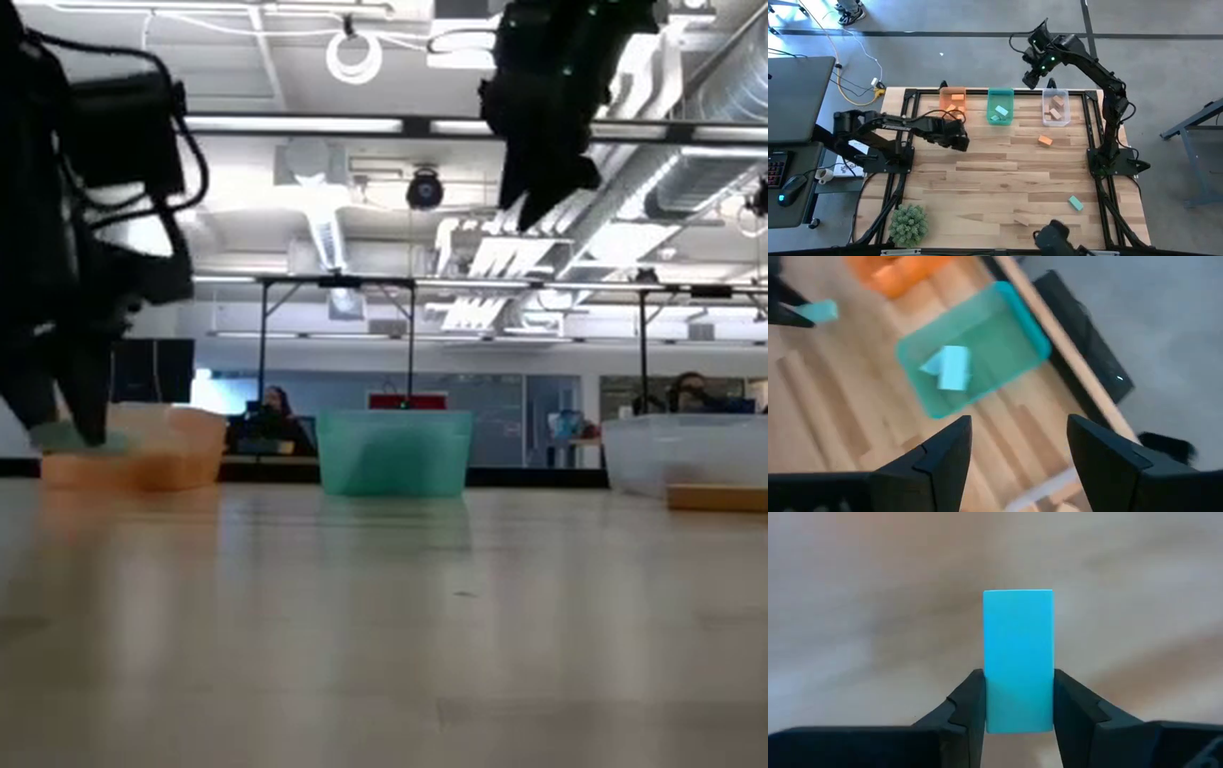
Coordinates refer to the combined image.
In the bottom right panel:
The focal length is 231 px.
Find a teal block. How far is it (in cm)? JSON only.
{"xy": [1018, 656], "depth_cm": 9.1}
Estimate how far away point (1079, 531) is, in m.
0.132
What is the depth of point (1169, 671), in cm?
15.9
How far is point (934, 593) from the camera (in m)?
0.125
